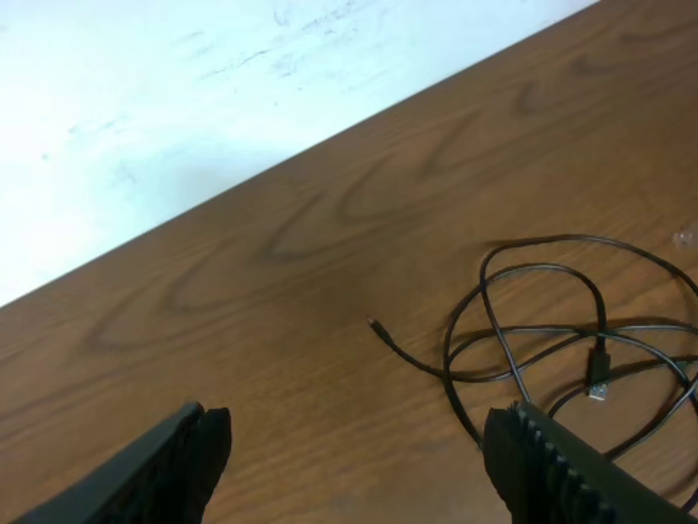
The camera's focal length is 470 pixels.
What's the distance to the spot at (339, 141) from the camera position? (in centimetres)
Answer:
55.5
How far is the spot at (144, 185) from where the picture was taken? (in centimetres)
Answer:
49.0
Roughly how far is the spot at (378, 255) from the spot at (511, 418) in the actual scene? (in centimetres)
Answer:
39.1
How far back from the lens is the spot at (306, 387)? (in centimetres)
Answer:
42.9
Estimate how far from the lens the spot at (511, 418) is. (in centimetres)
Answer:
8.9
